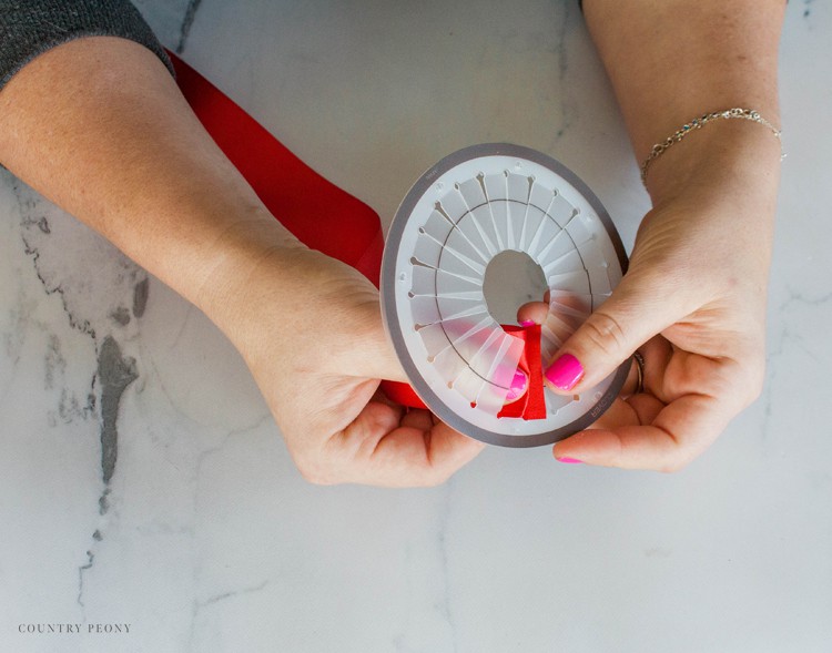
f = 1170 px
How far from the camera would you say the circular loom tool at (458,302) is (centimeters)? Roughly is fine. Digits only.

45

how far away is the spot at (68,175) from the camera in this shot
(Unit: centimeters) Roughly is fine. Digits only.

48

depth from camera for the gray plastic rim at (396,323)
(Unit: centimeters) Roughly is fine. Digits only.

42

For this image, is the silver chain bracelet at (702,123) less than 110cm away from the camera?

Yes

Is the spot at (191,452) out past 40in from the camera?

No

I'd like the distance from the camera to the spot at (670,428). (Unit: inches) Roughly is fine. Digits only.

19

